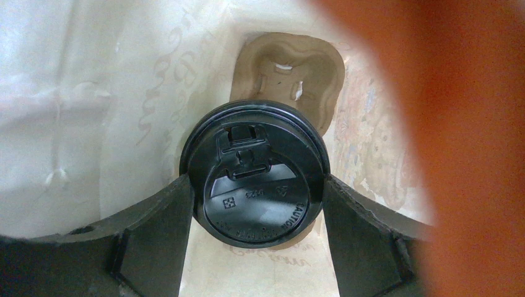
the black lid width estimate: 72 mm.
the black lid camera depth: 137 mm.
